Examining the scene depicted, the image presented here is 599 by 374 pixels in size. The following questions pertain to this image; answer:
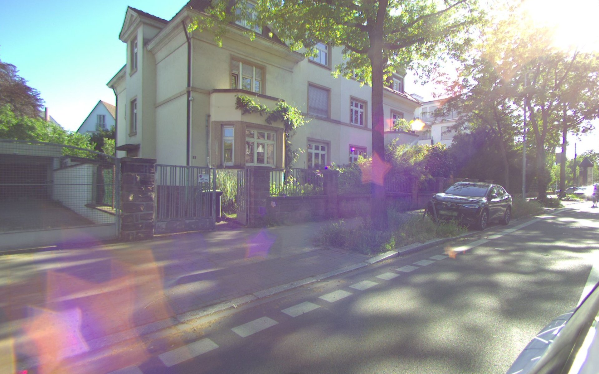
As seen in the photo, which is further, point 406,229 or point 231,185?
point 231,185

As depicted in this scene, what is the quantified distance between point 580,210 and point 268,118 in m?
19.0

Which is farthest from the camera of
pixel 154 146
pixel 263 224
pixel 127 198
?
pixel 154 146

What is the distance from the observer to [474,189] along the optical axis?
37.4ft

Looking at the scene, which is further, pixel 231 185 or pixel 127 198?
pixel 231 185

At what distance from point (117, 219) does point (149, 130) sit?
10.4m

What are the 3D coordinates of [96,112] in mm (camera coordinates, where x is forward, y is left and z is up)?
(53120, 34188, 11718)

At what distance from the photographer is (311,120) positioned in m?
18.1

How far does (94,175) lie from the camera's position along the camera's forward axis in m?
10.6

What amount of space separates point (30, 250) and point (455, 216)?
10206mm

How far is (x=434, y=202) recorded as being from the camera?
973cm

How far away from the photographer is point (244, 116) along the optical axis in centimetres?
1345

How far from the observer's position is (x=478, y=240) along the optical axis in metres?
8.58

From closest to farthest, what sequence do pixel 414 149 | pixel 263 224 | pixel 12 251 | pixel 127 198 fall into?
pixel 12 251, pixel 127 198, pixel 263 224, pixel 414 149

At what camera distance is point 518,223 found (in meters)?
12.2

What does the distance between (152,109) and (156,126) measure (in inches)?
35.6

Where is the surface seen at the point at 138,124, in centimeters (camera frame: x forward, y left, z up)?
(1621, 824, 299)

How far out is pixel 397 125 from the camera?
23631 millimetres

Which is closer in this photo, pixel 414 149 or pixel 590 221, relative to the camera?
pixel 590 221

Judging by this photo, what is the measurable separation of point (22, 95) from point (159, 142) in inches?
1288

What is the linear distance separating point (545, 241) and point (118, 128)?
24.1 meters

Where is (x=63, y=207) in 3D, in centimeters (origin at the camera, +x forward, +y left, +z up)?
(1358, 1016, -100)

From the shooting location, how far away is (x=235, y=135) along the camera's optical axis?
1330 centimetres
